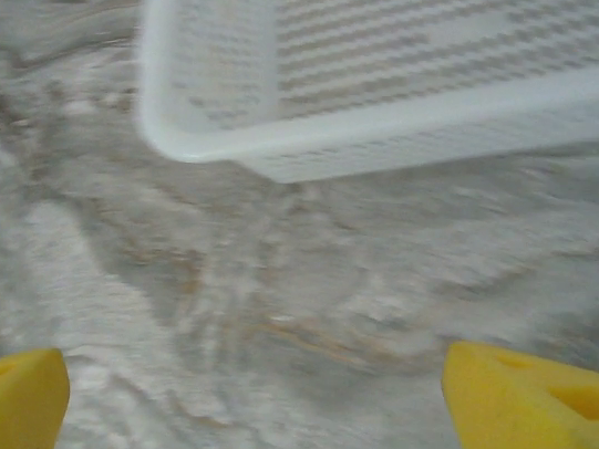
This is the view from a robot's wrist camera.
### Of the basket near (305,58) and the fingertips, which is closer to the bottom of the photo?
The fingertips

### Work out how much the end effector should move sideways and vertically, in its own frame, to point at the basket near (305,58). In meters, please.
0.040 right / 0.033 up

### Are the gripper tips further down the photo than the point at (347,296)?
Yep

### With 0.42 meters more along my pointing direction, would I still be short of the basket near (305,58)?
Nope

